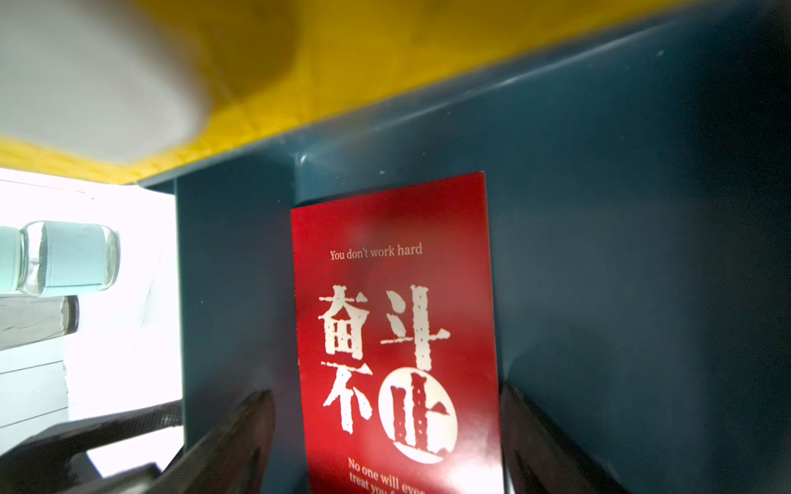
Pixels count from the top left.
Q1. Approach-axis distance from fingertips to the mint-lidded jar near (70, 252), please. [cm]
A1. 20.4 cm

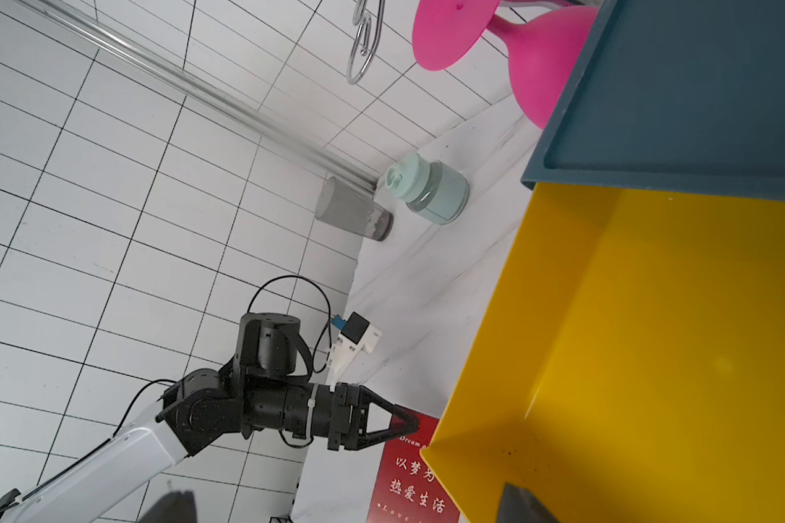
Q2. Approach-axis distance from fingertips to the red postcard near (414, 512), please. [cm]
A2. 25.4 cm

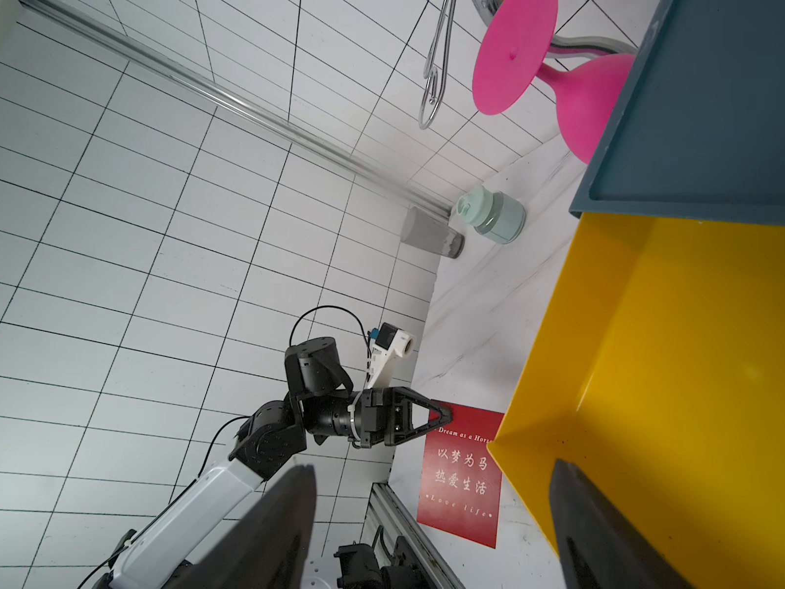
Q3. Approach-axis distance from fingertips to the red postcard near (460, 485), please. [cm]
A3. 19.8 cm

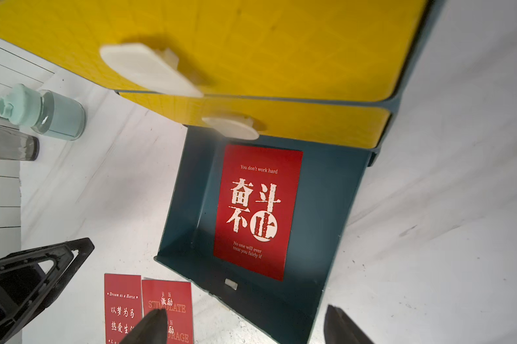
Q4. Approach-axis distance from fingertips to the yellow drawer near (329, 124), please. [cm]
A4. 6.5 cm

